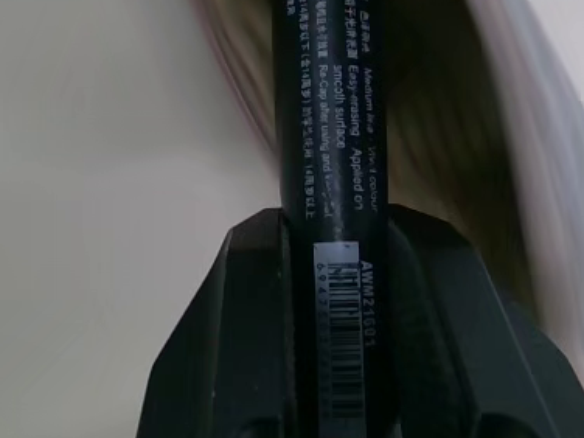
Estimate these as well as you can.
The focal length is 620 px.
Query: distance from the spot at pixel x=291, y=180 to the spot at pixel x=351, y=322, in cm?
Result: 2.2 cm
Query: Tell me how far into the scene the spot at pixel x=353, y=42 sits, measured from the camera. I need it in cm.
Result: 8.8 cm
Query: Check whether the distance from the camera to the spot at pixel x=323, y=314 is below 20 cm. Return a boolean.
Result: true
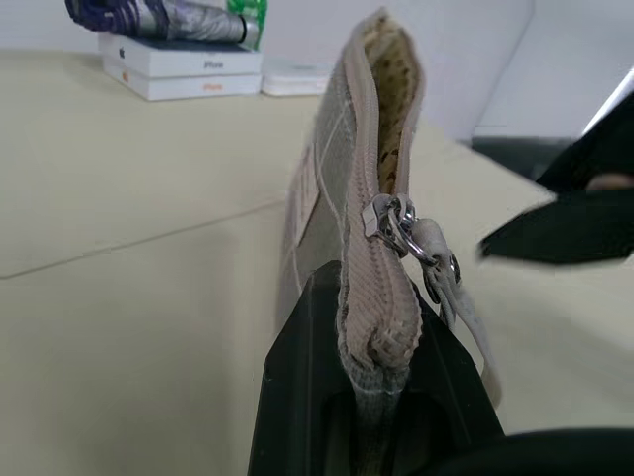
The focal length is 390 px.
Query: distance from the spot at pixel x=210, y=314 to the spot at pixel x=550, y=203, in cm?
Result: 17.0 cm
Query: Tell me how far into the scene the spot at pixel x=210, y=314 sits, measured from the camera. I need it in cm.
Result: 21.5 cm
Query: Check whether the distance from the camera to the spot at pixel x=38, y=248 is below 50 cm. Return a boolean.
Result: true
